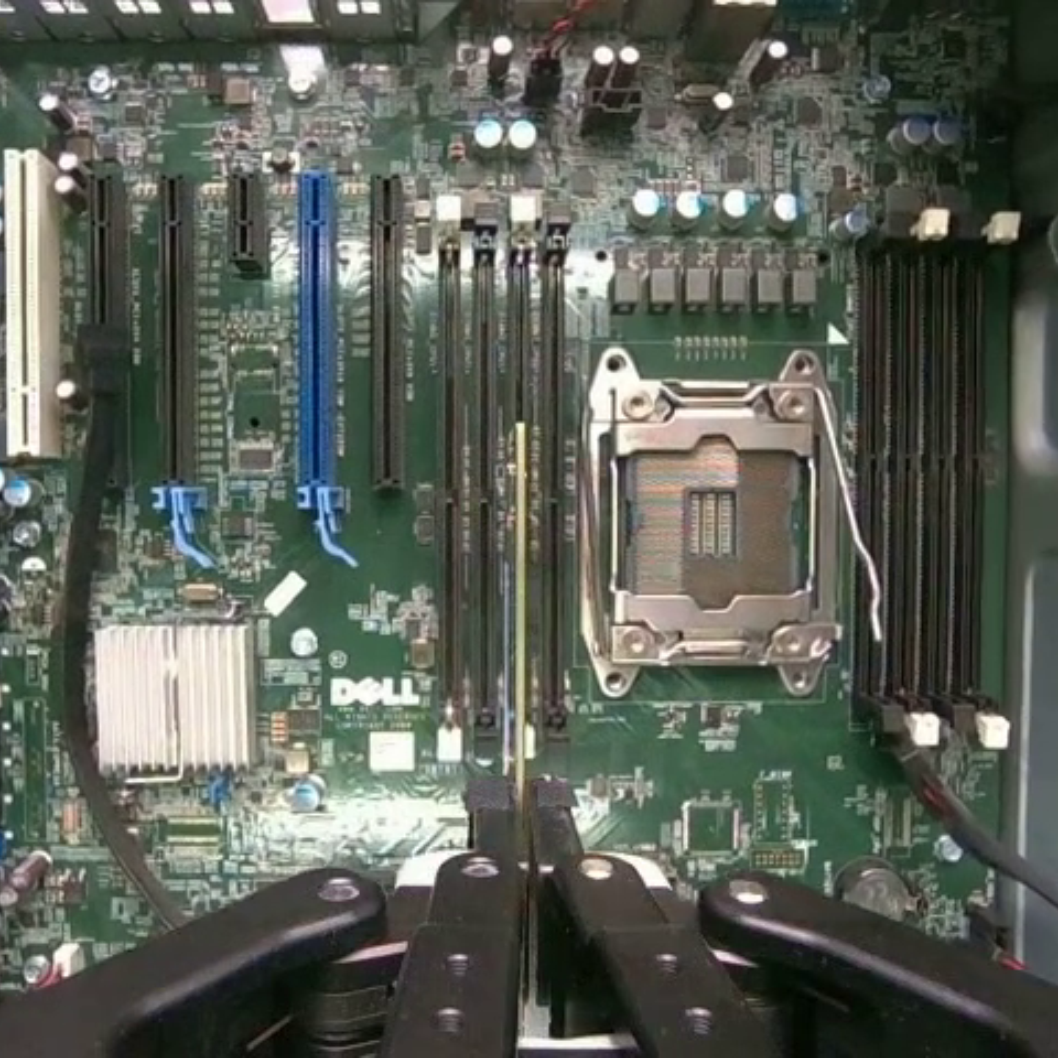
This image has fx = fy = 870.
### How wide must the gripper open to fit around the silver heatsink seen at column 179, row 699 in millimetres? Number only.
45

